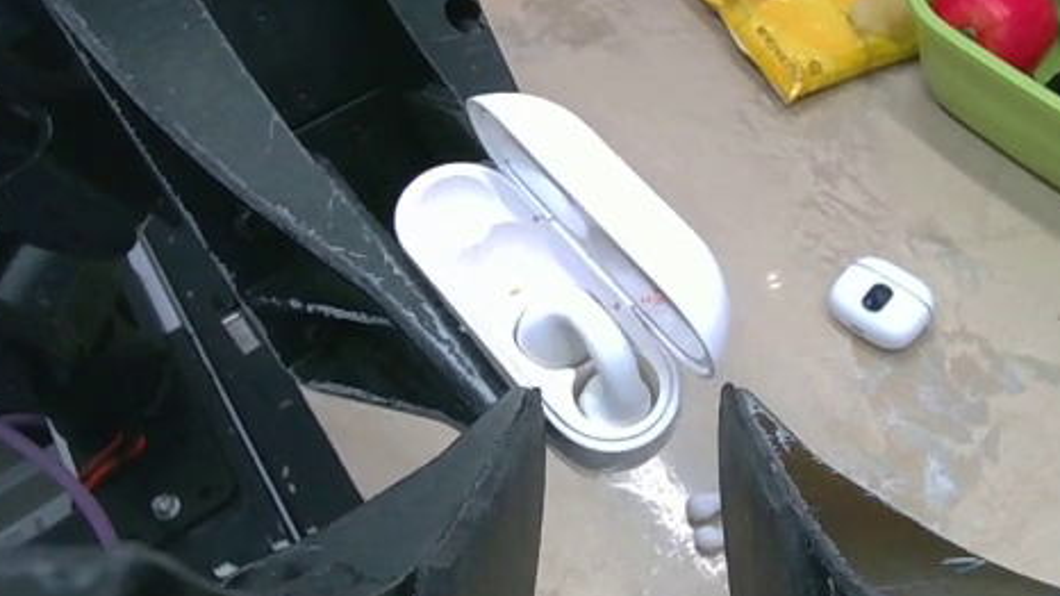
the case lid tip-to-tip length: 2.3 inches.
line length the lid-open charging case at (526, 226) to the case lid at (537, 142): 0.7 inches.
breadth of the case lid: 0.6 inches.
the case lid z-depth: 6.0 inches.
